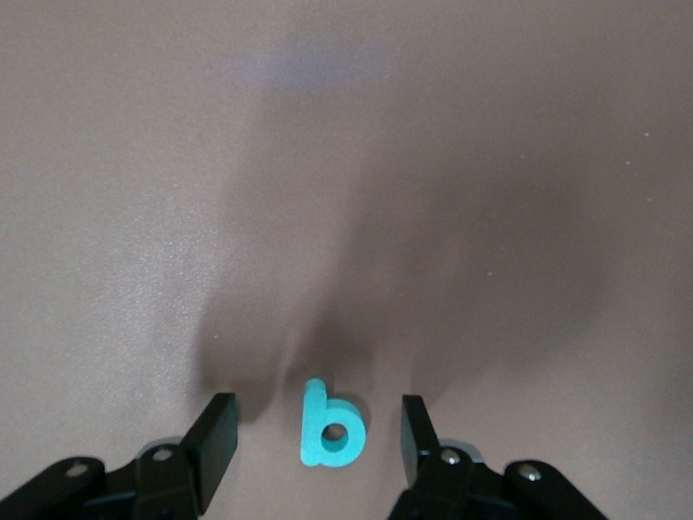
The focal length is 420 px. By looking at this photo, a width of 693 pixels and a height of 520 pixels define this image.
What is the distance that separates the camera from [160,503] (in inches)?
3.52

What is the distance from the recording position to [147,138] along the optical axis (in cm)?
15.2

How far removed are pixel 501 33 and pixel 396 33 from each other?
0.132ft

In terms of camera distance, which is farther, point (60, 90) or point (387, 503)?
point (387, 503)

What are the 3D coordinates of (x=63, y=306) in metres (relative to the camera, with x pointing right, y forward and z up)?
(-0.108, 0.156, -0.017)

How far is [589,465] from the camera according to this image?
18.1 cm

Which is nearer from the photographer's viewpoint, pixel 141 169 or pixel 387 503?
pixel 141 169

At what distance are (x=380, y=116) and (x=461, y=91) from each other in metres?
0.03

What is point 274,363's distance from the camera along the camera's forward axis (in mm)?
165

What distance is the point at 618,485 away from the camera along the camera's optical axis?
0.600 feet

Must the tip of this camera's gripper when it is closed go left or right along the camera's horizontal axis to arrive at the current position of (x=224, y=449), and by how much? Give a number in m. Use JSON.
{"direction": "left", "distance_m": 0.032}

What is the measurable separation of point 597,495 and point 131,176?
0.23m

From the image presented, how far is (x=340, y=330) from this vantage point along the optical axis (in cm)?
16.6

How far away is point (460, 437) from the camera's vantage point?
0.17 metres

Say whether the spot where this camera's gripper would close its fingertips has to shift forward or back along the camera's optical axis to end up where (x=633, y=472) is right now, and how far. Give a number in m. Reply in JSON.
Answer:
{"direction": "forward", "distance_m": 0.019}

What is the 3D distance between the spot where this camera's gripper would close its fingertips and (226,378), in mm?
40

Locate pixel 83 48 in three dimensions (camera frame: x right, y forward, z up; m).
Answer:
(-0.094, 0.147, 0.076)

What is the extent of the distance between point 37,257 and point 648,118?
24.1 centimetres

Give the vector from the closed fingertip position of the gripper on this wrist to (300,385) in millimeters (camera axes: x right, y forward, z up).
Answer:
(-9, 4, 10)

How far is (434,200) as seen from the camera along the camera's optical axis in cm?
16.3

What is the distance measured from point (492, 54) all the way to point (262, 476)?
18.9 cm

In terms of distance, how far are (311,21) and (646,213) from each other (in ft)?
0.50

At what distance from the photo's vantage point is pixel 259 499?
6.74 inches

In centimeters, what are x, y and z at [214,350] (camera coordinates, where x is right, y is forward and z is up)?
(-5.2, 16.3, -3.5)
